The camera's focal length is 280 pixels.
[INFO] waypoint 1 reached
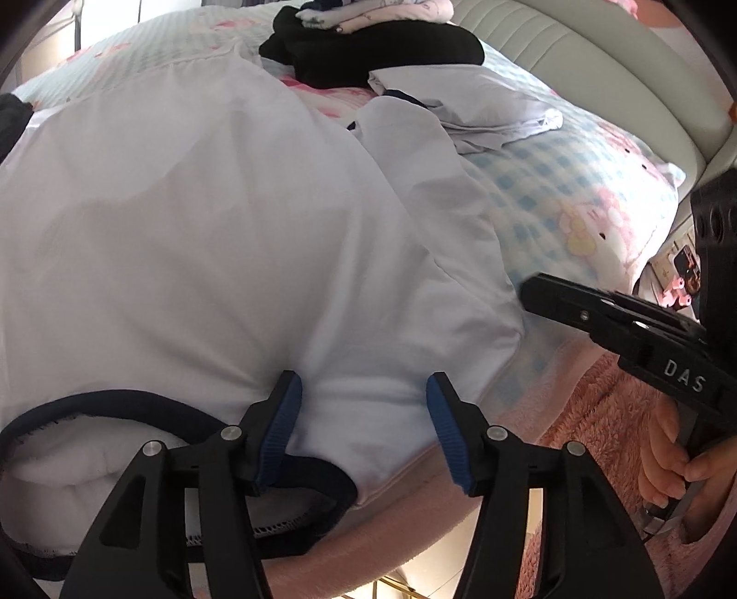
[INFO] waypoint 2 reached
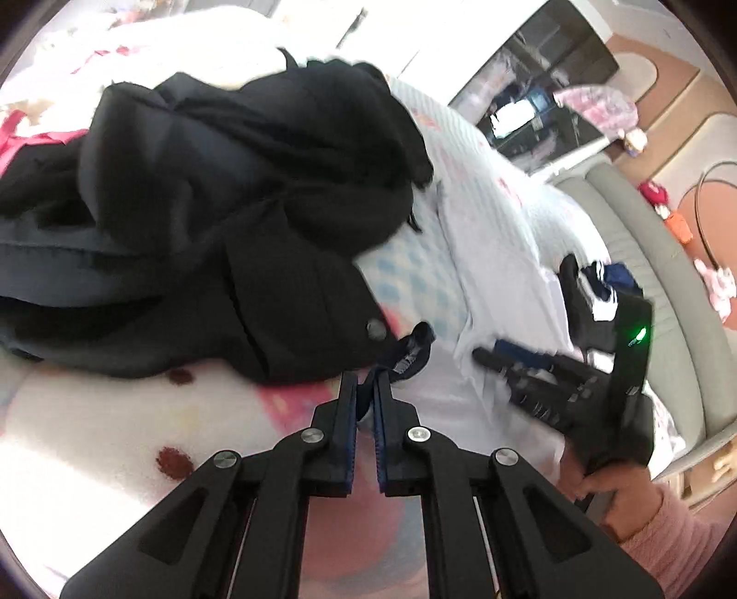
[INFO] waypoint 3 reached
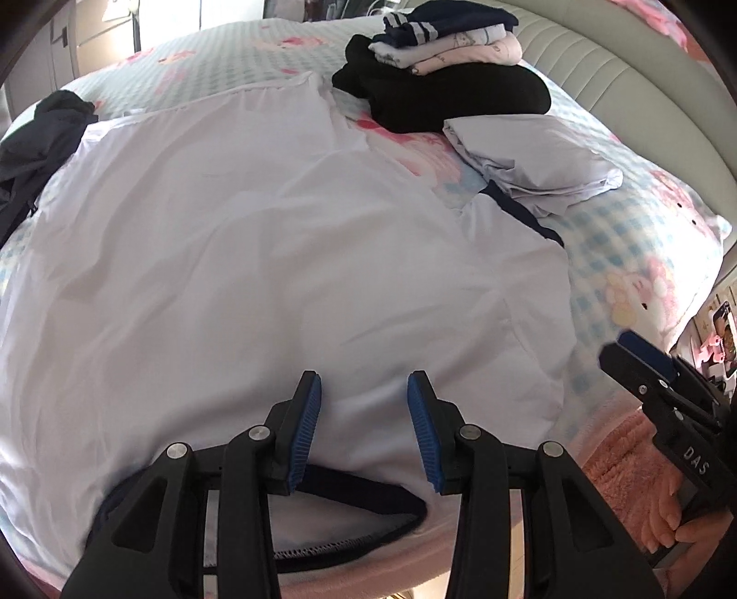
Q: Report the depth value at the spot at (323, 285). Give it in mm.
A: 142mm.
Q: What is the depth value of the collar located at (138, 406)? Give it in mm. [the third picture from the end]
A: 77mm.
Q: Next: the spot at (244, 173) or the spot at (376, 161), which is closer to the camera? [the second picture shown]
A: The spot at (244, 173).
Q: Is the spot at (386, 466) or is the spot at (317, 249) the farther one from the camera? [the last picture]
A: The spot at (317, 249).
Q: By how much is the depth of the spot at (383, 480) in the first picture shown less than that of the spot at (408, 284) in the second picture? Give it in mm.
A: 138mm.
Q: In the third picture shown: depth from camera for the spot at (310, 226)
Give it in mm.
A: 159mm.
